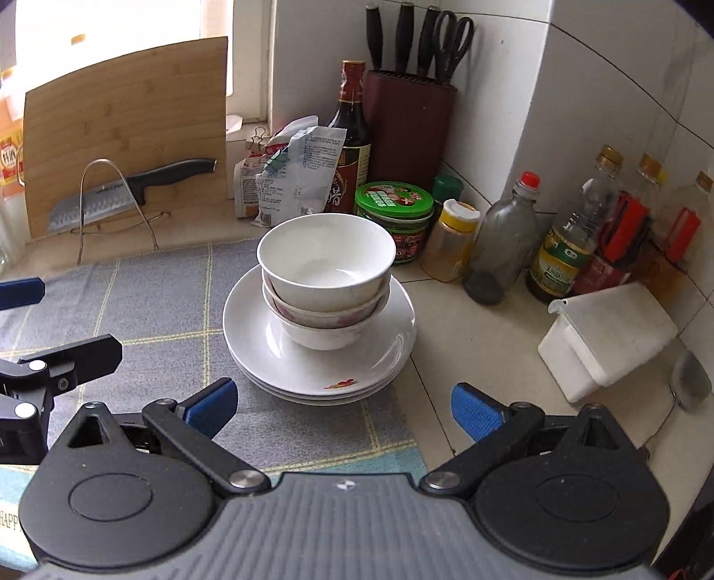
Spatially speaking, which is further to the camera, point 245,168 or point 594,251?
point 245,168

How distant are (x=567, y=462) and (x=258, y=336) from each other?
0.945ft

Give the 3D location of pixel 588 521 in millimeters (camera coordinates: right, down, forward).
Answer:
(40, 35, 34)

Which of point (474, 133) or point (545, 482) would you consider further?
point (474, 133)

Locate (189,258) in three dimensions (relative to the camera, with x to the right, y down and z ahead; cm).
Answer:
(-21.1, -6.4, 41.3)

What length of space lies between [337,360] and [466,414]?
19.6 cm

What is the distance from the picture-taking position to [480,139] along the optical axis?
366 mm

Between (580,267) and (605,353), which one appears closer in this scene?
(605,353)

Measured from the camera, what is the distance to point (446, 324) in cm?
37.2

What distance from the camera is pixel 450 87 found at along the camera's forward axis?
35.6 cm

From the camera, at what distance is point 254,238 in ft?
1.473

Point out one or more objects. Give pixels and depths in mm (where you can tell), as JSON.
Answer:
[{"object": "orange-labelled bottle", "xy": [10, 151]}, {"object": "scissors", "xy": [457, 39], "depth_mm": 306}, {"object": "tiled counter", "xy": [472, 340], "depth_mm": 358}, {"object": "bowls", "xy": [326, 275], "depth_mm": 299}, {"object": "knife block", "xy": [408, 130], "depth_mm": 406}]

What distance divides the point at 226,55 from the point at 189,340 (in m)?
0.378

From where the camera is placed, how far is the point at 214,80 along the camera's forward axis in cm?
34.7

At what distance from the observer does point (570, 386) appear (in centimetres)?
29.5

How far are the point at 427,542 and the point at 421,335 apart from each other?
0.328 m

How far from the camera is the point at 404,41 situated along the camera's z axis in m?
0.361

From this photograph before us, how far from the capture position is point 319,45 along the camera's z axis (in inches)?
14.86
